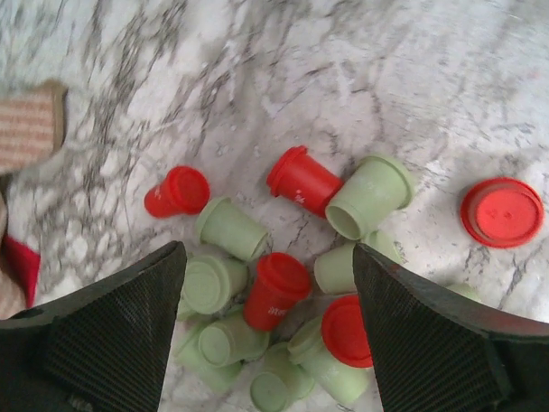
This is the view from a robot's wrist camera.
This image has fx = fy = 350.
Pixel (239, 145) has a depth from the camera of 25.6 centimeters.
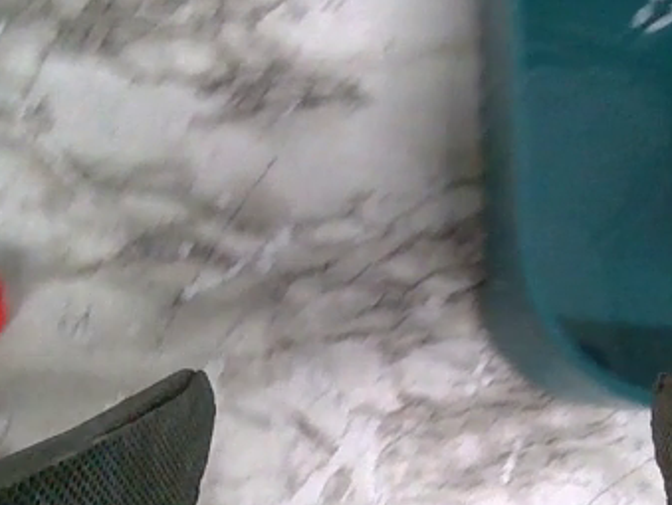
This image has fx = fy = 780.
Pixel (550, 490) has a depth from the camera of 28.3 centimeters.
